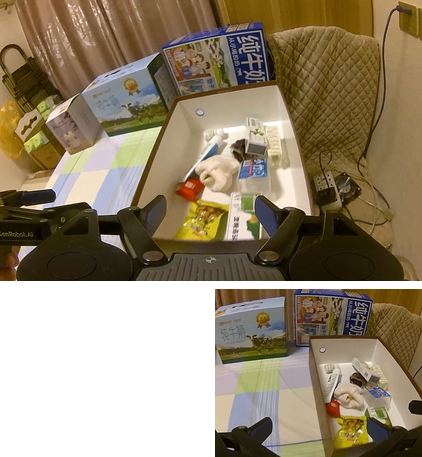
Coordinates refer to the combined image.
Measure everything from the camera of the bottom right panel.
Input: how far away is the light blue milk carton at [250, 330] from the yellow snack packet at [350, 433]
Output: Roughly 17.2 in.
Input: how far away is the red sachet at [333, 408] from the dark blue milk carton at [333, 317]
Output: Roughly 13.2 in.
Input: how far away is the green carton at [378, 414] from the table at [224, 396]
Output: Roughly 18.0 in.
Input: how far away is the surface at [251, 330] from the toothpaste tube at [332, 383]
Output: Roughly 12.6 in.
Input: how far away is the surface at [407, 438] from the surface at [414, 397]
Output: Roughly 12.4 in.
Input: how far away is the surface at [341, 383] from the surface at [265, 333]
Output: Roughly 12.0 in.
